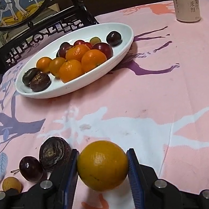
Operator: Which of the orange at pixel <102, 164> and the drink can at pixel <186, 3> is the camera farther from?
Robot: The drink can
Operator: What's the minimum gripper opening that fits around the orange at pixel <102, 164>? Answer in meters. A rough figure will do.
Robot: About 0.03 meters
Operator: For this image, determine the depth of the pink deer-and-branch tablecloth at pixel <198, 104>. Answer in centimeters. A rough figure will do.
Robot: About 16 centimeters
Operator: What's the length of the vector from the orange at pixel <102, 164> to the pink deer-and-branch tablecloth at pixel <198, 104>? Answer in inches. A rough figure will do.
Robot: About 5 inches
